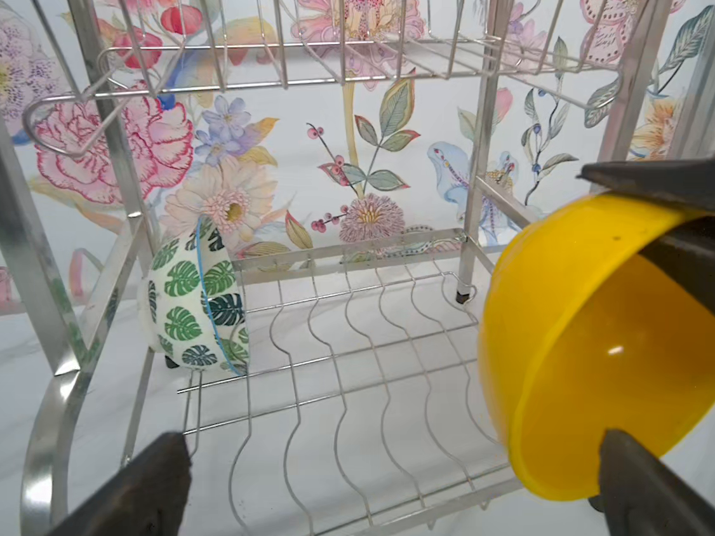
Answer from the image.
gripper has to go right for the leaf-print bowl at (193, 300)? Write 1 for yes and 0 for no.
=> 0
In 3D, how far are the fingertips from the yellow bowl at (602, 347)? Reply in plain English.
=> Distance from the fingertips to the yellow bowl at (602, 347): 117 millimetres.
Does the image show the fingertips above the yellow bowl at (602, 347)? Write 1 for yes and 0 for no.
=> 0.
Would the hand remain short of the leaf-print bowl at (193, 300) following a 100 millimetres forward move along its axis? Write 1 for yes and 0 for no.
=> 1
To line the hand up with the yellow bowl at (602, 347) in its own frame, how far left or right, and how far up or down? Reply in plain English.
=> The in-plane displacement from the gripper axis to the yellow bowl at (602, 347) amounts to 86 millimetres to the right and 35 millimetres down.
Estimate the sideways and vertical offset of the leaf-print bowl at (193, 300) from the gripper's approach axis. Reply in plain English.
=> The gripper should go 129 millimetres to the left and 83 millimetres down.
